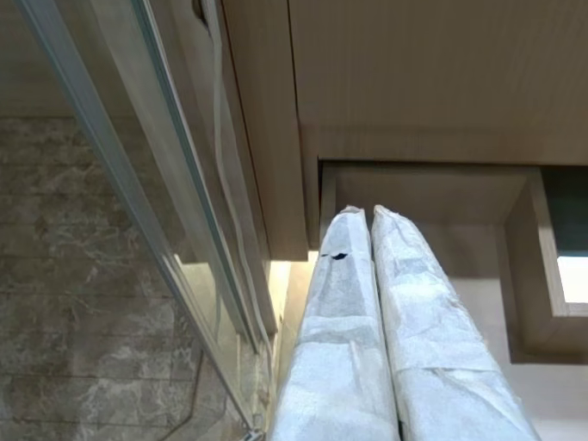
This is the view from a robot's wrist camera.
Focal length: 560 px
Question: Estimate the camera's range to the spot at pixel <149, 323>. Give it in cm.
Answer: 101 centimeters

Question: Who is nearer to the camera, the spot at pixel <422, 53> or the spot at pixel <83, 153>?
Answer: the spot at pixel <422, 53>

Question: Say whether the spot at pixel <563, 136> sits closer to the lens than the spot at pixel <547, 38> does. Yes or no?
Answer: no

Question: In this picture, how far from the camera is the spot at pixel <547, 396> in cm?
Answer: 67 centimeters

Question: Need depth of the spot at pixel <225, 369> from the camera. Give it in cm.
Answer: 65 centimeters

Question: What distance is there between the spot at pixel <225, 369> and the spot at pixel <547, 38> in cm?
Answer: 48 centimeters

